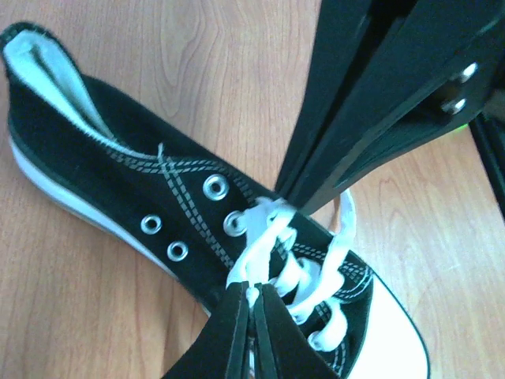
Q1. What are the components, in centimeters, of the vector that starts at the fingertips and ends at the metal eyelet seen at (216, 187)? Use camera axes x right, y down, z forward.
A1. (-1.4, -3.6, 3.0)

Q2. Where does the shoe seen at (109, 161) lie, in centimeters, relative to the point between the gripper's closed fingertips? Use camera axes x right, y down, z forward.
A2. (-5.9, -4.7, 3.3)

